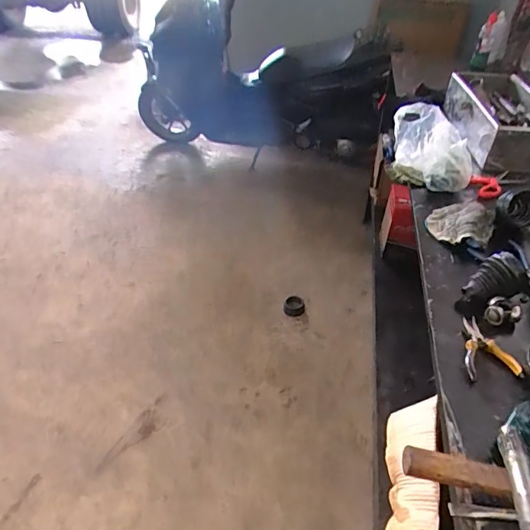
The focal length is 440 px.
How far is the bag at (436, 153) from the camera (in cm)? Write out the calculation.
Opposite edges: (431, 104), (431, 191)
True size ≈ 24.6 cm
Size in the image = 191 − 104 = 87 px
Distance from the camera = focal length × true size ÷ size in the image = 440 × 24.6 ÷ 87 = 124.4 cm
